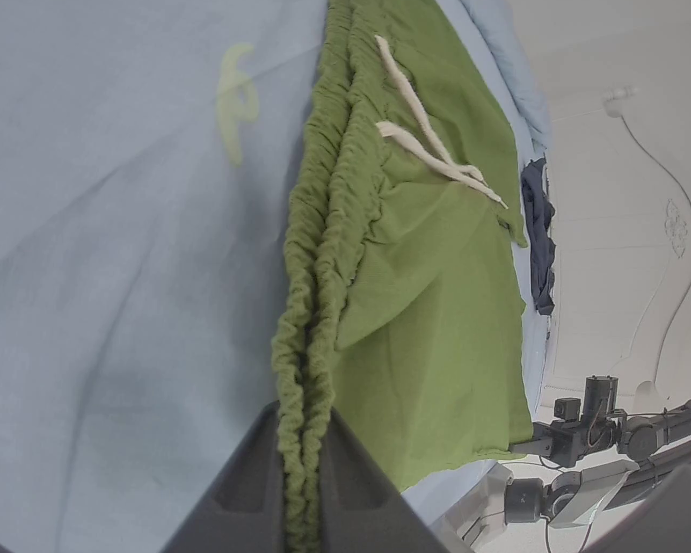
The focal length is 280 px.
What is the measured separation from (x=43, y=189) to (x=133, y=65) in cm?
5.3

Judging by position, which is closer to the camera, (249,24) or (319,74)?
(249,24)

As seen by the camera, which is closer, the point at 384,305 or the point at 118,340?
the point at 118,340

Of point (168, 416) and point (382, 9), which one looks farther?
point (382, 9)

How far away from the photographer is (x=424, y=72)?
180 mm

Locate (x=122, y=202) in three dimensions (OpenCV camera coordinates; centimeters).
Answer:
(-6.7, -2.2, 6.6)

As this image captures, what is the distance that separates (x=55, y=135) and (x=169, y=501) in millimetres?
133

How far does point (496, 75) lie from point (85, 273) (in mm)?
815

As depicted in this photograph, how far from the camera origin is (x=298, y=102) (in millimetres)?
113

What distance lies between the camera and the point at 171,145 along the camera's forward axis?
0.249ft

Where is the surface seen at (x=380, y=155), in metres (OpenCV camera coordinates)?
(0.018, -0.057, 0.126)

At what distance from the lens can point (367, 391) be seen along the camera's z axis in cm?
12.3

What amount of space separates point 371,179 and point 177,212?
0.080 meters

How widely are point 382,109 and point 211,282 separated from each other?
0.393 ft

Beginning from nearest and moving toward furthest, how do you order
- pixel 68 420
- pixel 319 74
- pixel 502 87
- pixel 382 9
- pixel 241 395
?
pixel 68 420 → pixel 241 395 → pixel 319 74 → pixel 382 9 → pixel 502 87

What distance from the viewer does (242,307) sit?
0.098 m

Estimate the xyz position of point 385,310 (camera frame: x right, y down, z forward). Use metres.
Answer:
(0.018, 0.015, 0.124)

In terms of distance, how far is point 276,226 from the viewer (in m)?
0.108

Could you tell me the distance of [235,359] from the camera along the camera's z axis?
0.096 m

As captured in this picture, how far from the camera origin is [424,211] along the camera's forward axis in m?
0.144

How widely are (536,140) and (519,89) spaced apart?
244mm

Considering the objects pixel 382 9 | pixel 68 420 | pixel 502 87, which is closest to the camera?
pixel 68 420

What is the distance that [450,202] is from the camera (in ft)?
0.538
